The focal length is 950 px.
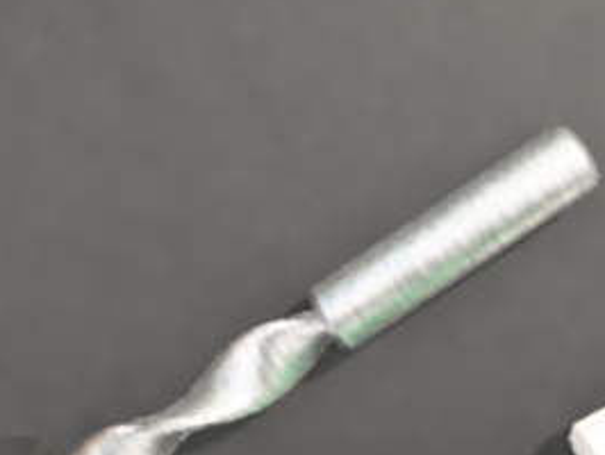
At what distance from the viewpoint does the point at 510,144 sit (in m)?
0.138

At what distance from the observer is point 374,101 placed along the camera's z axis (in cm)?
13.7

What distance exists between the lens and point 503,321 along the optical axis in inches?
5.52

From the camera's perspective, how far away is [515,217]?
128 mm

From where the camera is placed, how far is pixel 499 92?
0.137 m

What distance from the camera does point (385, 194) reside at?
13.8 cm

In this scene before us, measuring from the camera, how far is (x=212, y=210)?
0.455 feet

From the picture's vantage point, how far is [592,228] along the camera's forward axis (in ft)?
0.455

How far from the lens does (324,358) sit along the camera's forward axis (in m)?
0.141
